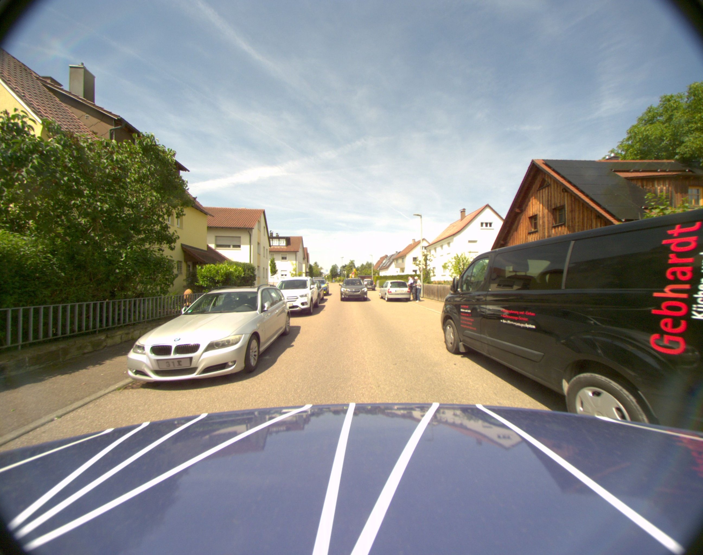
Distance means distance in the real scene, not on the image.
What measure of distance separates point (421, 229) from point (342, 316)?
1069 cm

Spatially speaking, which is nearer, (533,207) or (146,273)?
(146,273)

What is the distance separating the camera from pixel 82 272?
17.2 ft

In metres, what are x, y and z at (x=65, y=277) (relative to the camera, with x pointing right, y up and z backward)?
(-5.60, 0.05, -4.81)

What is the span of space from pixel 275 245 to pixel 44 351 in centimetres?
4027

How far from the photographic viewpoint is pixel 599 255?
2127 mm

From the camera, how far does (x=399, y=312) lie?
11812mm

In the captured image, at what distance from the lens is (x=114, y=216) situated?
5733 millimetres

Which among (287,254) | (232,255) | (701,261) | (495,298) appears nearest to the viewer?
(701,261)

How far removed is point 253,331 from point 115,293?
5.09 m

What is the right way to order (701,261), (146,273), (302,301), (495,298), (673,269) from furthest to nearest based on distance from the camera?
(302,301)
(146,273)
(495,298)
(673,269)
(701,261)

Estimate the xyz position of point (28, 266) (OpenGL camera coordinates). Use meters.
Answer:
(-5.75, 0.25, -4.37)

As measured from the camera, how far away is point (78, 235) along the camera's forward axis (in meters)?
5.29

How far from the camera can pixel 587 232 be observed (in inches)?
546

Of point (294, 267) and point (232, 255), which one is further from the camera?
point (294, 267)

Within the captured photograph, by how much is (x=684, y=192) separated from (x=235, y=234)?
31109 mm

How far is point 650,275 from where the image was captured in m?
1.74

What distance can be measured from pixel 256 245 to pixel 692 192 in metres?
31.3

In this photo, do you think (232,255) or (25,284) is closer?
(25,284)

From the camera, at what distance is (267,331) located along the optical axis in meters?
5.09

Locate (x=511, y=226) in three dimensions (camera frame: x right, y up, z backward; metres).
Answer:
(12.71, 4.30, -19.82)

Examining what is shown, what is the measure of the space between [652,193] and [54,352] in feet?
80.5

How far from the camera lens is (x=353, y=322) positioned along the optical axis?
932 cm
